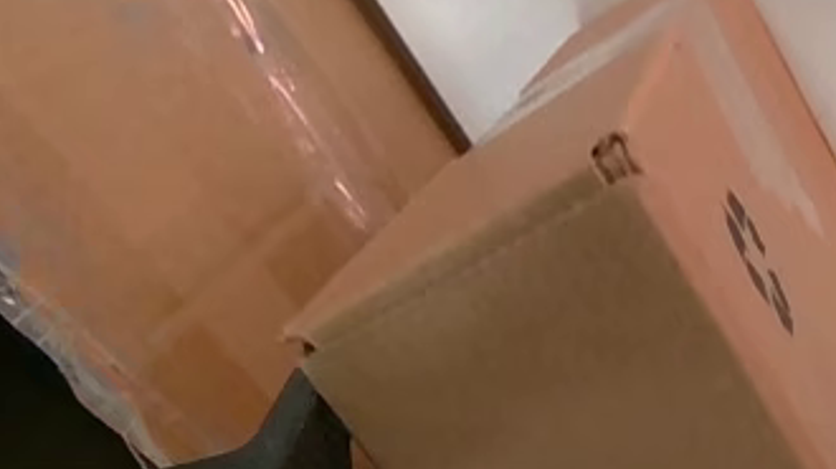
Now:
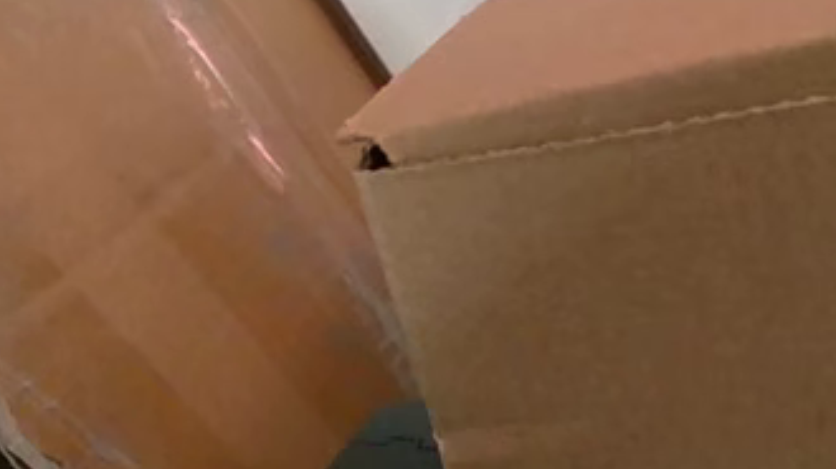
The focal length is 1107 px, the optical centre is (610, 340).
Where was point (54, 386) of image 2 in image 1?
[178, 400]
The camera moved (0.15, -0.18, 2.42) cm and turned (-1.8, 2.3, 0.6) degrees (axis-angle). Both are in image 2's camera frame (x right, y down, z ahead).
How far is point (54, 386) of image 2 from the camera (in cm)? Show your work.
Same point in image 1: (178, 400)
Lens distortion: small
Corrected for the turn = (178, 400) rotated by (1.8, -2.3, -0.6) degrees = (127, 371)
Disparity in x = 127 - 54 = 73 px
Pixels from centre = 127 - 610 = -483 px
Depth = (focal length * move right - pixels from centre * move ahead) / disparity = (1107 * 0.15 - (-483) * 2.42) / 73 = (166.05 - (-1168.86)) / 73 = 1334.91 / 73 = 18.3 cm
